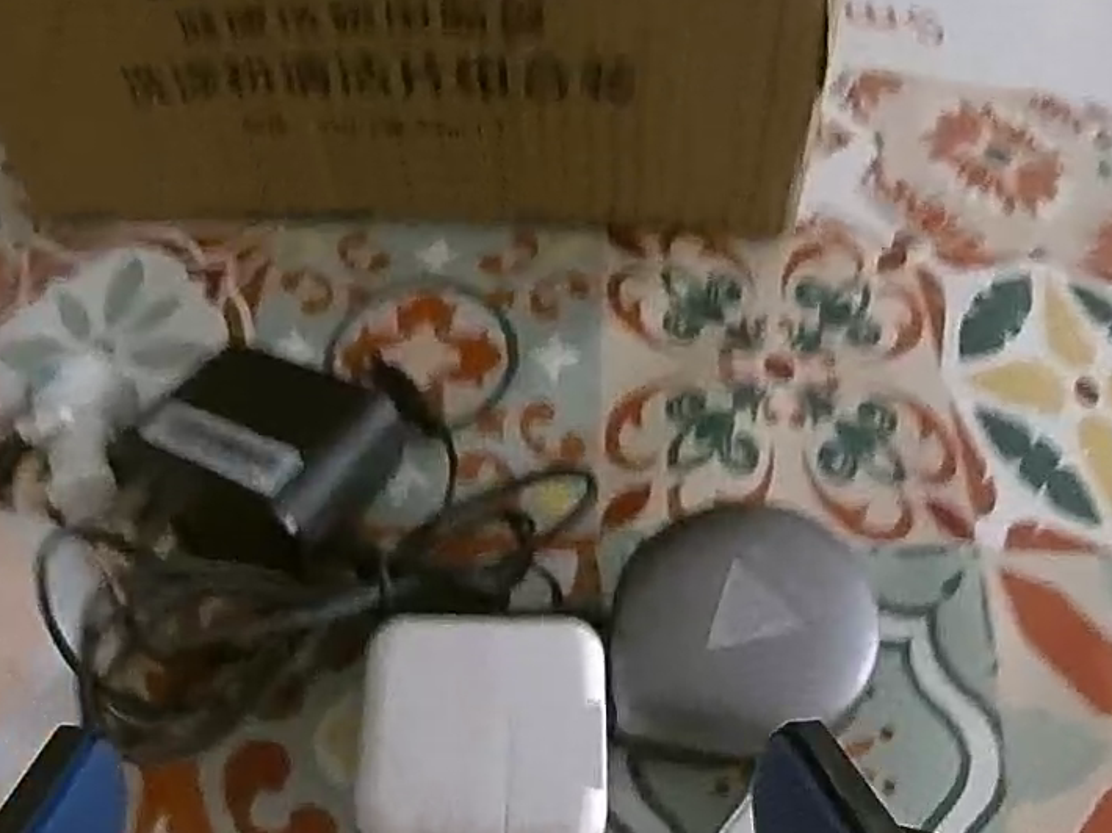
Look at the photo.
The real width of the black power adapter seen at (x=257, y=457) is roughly 5.0 cm.
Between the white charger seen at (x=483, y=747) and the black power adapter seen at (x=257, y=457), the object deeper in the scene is the black power adapter.
